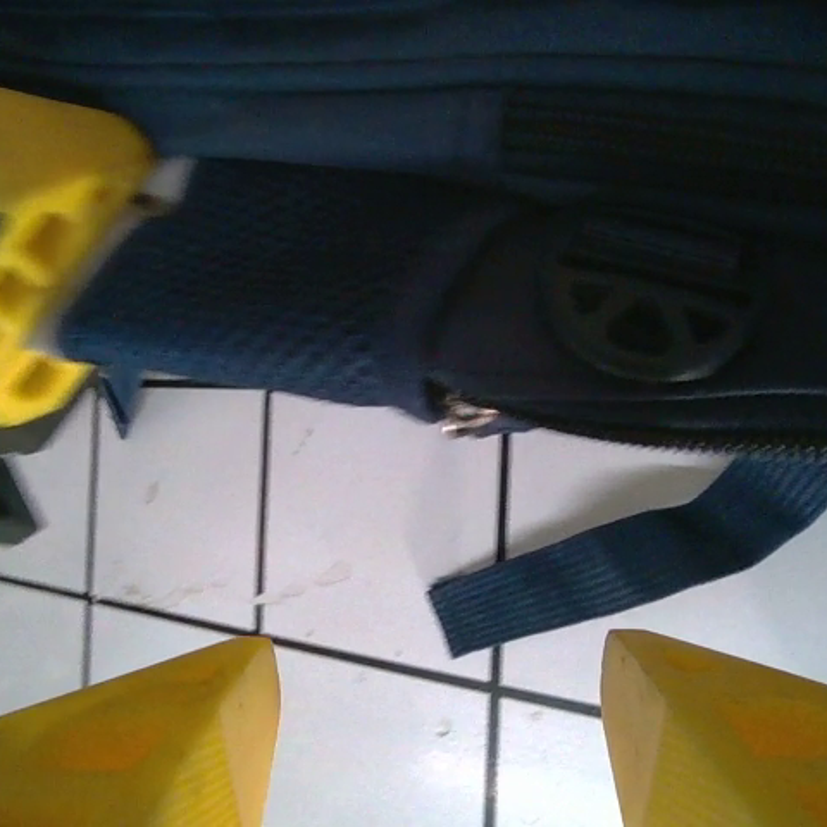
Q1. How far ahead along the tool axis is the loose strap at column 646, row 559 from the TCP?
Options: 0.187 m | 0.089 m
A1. 0.089 m

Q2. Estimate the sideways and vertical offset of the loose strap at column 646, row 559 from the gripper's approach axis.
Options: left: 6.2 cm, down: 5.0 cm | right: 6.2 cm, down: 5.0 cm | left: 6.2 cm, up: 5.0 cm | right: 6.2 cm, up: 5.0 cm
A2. right: 6.2 cm, down: 5.0 cm

